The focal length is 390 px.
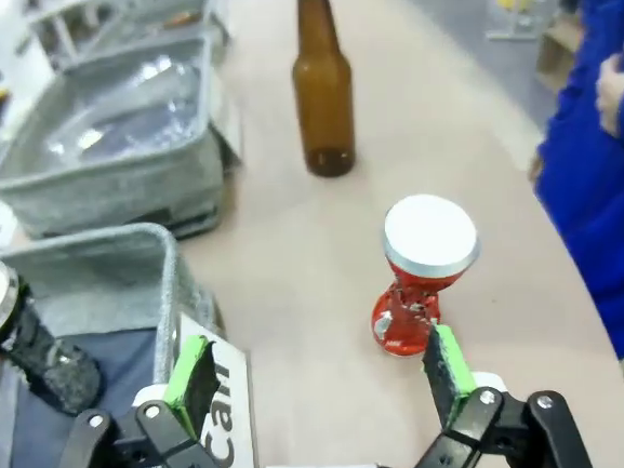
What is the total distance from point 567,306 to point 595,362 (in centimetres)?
5.4

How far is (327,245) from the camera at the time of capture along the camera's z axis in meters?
0.342

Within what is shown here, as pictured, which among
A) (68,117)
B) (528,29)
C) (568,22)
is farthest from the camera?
(528,29)

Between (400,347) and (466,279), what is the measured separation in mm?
89

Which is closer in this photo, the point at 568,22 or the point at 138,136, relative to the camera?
the point at 138,136

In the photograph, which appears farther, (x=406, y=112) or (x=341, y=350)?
(x=406, y=112)

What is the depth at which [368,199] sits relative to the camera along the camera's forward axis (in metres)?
0.373

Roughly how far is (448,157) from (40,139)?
463mm

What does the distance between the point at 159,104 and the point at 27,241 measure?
257 millimetres

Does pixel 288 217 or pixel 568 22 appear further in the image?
pixel 568 22

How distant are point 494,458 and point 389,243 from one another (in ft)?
0.554

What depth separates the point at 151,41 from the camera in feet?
1.561

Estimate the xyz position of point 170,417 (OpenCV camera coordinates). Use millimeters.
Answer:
(-37, 48, 91)

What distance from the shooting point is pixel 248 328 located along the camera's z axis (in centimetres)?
29.8

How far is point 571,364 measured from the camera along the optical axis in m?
0.246

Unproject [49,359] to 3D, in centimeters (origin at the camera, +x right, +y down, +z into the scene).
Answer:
(-17.5, 8.2, 21.3)

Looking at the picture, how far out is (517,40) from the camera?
7.886ft

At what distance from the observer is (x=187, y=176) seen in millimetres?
315

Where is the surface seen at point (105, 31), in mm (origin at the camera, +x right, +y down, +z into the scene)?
(-392, -391, 616)

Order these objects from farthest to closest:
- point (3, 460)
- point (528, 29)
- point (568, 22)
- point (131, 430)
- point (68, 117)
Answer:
1. point (528, 29)
2. point (568, 22)
3. point (68, 117)
4. point (3, 460)
5. point (131, 430)

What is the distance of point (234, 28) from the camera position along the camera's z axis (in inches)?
27.75

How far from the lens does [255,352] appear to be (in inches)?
11.16

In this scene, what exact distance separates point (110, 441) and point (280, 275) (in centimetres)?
24.4
